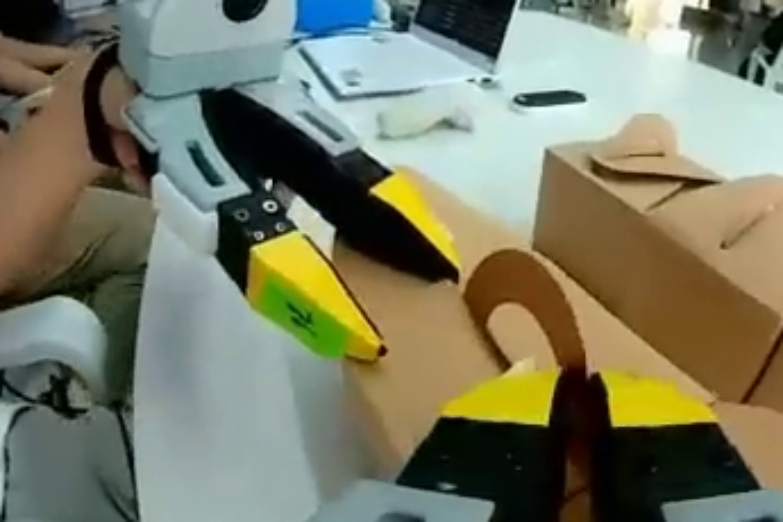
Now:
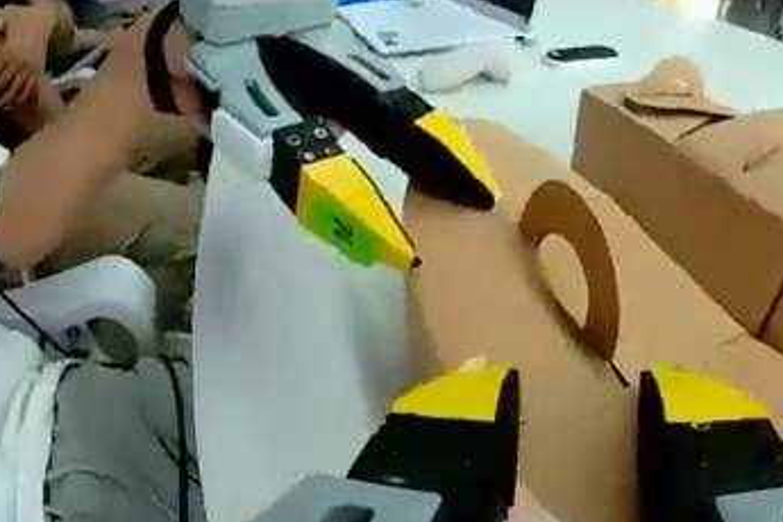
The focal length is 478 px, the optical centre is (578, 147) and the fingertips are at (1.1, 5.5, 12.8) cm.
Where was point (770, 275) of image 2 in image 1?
[748, 360]
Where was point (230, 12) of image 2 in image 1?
[170, 62]
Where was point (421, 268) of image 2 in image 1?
[385, 357]
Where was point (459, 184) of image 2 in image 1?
[417, 255]
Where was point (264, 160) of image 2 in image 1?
[209, 233]
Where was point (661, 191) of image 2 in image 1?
[630, 263]
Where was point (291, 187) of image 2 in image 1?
[240, 266]
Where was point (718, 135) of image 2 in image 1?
[693, 206]
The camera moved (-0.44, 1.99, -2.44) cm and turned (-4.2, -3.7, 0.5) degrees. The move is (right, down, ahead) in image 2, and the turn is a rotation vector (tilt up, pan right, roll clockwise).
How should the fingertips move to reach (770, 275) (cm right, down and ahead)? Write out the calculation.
Same point in image 1: (748, 360)
Lens distortion: too large to triangulate
Depth ≈ 22.8 cm
Right of the camera ≈ 10.0 cm
Down from the camera ≈ 6.7 cm
From the fingertips = (right, down, depth) - fingertips = (10.0, 6.7, 22.8) - (1.1, 5.5, 12.8) = (8.9, 1.2, 10.0) cm
Between the fingers? no
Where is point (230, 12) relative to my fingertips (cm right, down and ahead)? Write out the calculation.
Same point in image 1: (170, 62)
Lens distortion: too large to triangulate
Depth ≈ 15.2 cm
Right of the camera ≈ -14.3 cm
Down from the camera ≈ -5.5 cm
From the fingertips = (right, down, depth) - fingertips = (-14.3, -5.5, 15.2) - (1.1, 5.5, 12.8) = (-15.4, -11.0, 2.4) cm
Between the fingers? no
